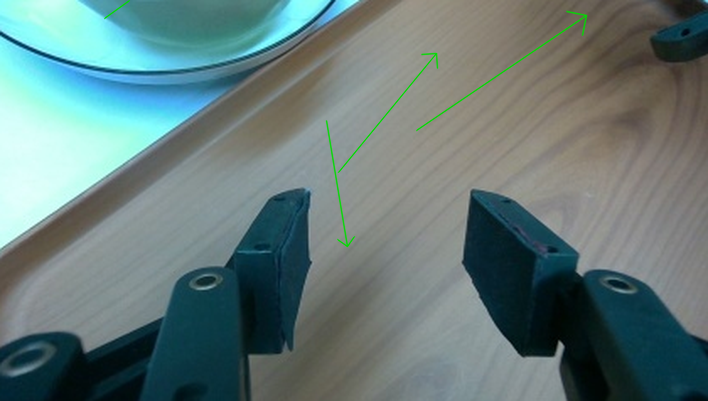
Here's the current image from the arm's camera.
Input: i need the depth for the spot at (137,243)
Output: Close to 144 mm.
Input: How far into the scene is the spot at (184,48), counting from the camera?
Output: I'd say 171 mm.
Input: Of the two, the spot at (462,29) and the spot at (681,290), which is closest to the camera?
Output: The spot at (681,290), I think.
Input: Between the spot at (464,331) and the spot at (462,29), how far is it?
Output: I get 160 mm.
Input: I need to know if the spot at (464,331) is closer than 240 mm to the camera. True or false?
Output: True.
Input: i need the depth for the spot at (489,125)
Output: Around 184 mm.
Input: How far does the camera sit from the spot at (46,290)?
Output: It's about 134 mm away.
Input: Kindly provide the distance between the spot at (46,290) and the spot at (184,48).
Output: It comes to 117 mm.
